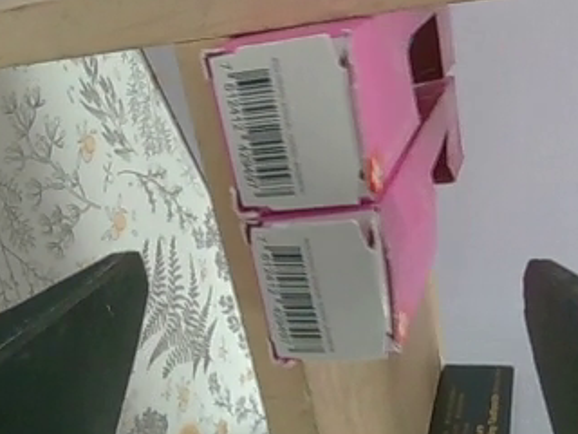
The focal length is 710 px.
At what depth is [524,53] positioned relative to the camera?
0.49m

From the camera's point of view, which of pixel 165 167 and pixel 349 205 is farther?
pixel 165 167

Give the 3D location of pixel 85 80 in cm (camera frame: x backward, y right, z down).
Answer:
(-46.3, -13.0, -8.8)

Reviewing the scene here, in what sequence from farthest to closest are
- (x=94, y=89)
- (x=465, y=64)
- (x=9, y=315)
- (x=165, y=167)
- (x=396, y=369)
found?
1. (x=165, y=167)
2. (x=465, y=64)
3. (x=94, y=89)
4. (x=396, y=369)
5. (x=9, y=315)

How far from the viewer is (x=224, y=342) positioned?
2.061 ft

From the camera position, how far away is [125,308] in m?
0.14

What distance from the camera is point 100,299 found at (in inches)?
4.98

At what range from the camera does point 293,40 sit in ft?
0.46

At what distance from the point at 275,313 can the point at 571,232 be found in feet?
1.59

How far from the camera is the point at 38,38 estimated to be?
17.6cm

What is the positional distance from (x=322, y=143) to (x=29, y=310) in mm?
63

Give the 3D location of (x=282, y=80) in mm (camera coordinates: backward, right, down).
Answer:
(-142, -1, -27)

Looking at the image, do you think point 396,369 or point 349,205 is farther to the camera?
point 396,369

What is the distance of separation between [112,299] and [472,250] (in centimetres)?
53.3

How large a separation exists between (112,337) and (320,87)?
6.2 cm

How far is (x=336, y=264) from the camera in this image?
153 mm

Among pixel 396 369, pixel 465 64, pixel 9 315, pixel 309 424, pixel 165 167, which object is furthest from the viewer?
pixel 165 167

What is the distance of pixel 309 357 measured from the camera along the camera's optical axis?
16.6 cm

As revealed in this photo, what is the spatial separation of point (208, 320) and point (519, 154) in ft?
0.94

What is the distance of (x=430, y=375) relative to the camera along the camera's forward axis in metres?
0.37

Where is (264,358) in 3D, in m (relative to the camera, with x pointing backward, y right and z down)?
(-0.195, -0.006, 0.038)

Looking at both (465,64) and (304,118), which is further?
(465,64)
